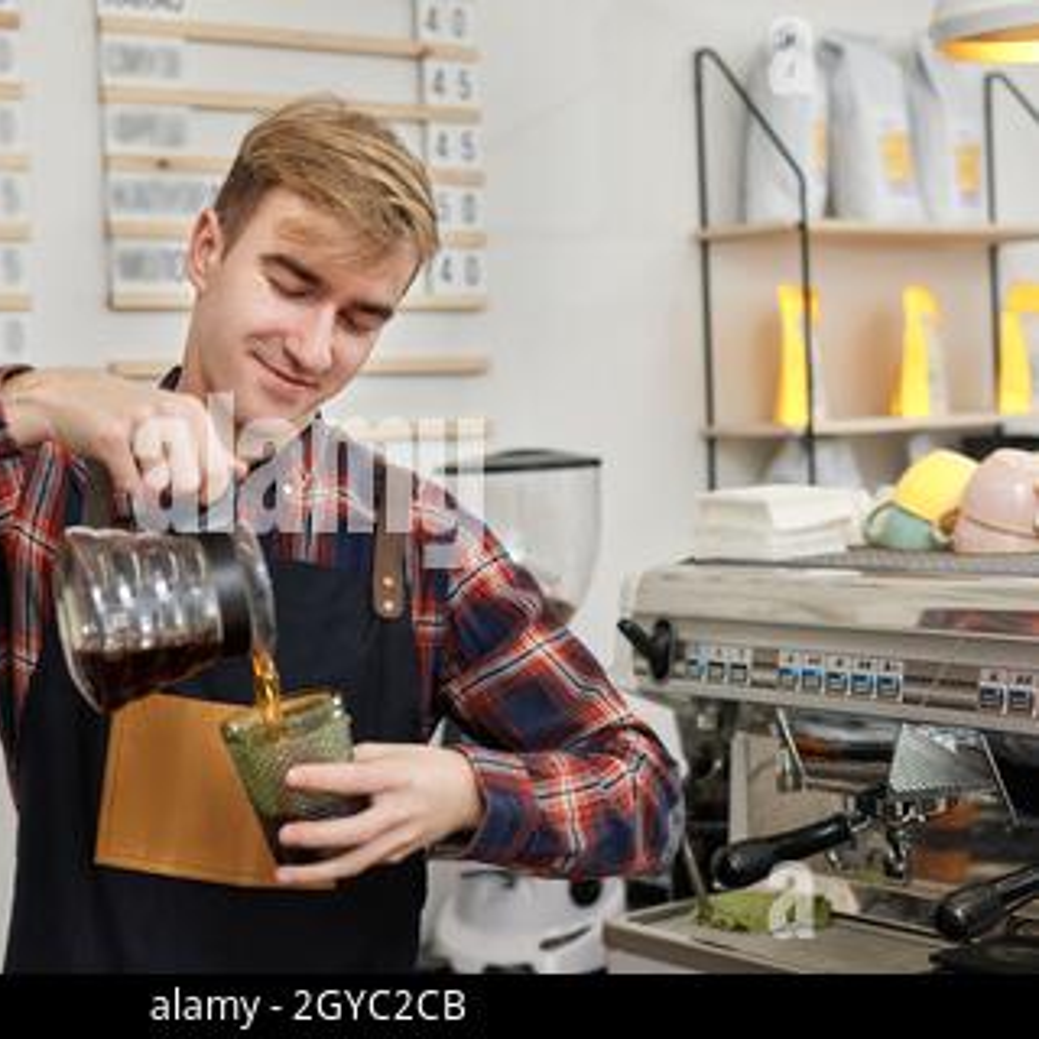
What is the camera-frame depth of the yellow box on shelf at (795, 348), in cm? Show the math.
Edges: (799, 285), (794, 430)
Real size across the line of sight ≈ 27.0 cm
Size in the image = √((799 − 794)² + (430 − 285)²) = 145 px
Focal length ≈ 1820 px
Distance from the camera = focal length × real size ÷ size in the image = 1820 × 27.0 ÷ 145 = 338.9 cm
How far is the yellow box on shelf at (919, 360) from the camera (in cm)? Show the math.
Edges: (919, 285), (919, 418)
Real size across the line of sight ≈ 26.0 cm
Size in the image = 418 − 285 = 133 px
Distance from the camera = focal length × real size ÷ size in the image = 1820 × 26.0 ÷ 133 = 355.8 cm
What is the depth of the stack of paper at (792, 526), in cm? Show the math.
Edges: (694, 521), (862, 521)
Real size across the line of sight ≈ 18.8 cm
Size in the image = 862 − 694 = 168 px
Distance from the camera = focal length × real size ÷ size in the image = 1820 × 18.8 ÷ 168 = 203.7 cm
